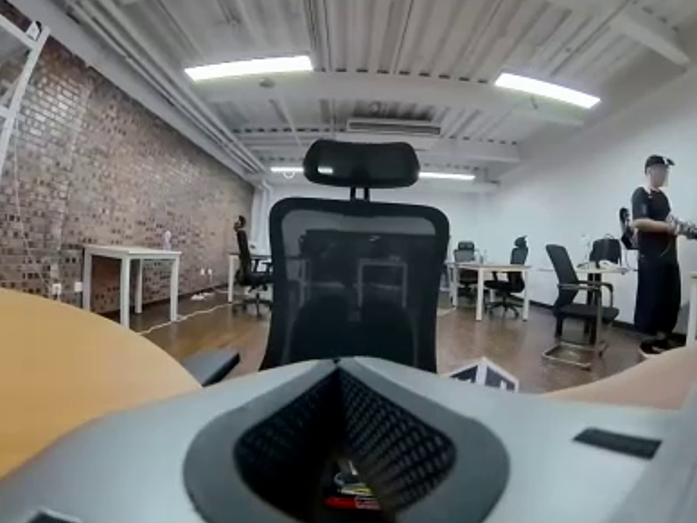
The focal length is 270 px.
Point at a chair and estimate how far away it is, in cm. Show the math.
Pixel: (361, 261)
Edge pixels: (271, 252), (441, 262)
Apparent size = sqrt((441 - 271)^2 + (262 - 252)^2) = 170 px
Real size ≈ 47.3 cm
Distance from the camera = focal length * real size / apparent size = 270 * 47.3 / 170 = 75.1 cm
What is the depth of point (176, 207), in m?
3.395
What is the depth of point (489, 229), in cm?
490.9
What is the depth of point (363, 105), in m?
3.793
